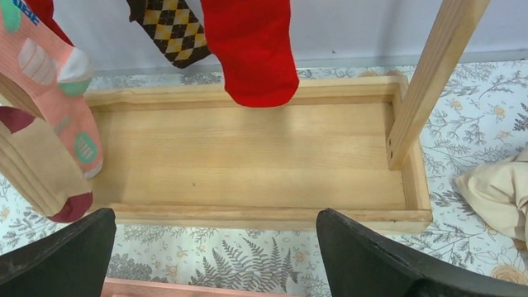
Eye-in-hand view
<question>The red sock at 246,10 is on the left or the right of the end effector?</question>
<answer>Right, that's it.</answer>
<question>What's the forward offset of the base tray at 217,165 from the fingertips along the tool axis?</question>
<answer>Approx. 30.3 cm.</answer>
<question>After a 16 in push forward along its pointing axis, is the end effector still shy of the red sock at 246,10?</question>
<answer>no</answer>
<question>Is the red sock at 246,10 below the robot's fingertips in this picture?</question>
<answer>No.</answer>
